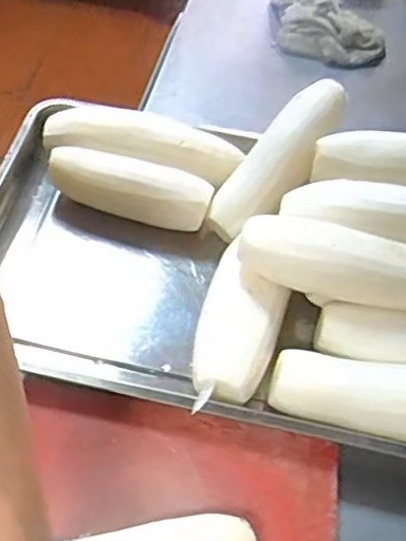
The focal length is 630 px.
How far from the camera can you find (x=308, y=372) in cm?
58.3

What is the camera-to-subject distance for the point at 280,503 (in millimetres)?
535

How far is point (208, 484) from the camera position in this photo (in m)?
0.535

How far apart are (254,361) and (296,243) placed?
12.3 cm

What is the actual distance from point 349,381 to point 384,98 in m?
0.667

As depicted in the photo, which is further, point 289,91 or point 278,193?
point 289,91

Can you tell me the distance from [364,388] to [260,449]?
109 millimetres

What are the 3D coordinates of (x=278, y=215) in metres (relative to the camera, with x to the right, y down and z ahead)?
(0.073, -0.054, 0.650)

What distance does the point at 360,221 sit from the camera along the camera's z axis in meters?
0.644

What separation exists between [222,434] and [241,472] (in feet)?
0.123

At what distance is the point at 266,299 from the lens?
0.633 m

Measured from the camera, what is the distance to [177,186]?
0.730 meters

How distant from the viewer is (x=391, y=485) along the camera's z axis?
60.3 cm

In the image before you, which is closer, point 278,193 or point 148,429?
point 148,429

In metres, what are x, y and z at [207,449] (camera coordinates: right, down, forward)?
(0.004, 0.160, 0.557)

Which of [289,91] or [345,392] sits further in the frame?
[289,91]

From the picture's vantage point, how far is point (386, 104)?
110.1cm

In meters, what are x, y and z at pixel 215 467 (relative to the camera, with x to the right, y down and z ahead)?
(0.010, 0.173, 0.547)

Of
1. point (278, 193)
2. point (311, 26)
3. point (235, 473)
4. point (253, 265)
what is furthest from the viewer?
point (311, 26)

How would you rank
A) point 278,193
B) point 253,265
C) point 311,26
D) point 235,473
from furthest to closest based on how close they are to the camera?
point 311,26 → point 278,193 → point 253,265 → point 235,473

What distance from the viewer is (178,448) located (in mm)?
555

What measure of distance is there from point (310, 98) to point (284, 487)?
45.8 centimetres

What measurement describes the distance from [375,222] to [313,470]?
0.803ft
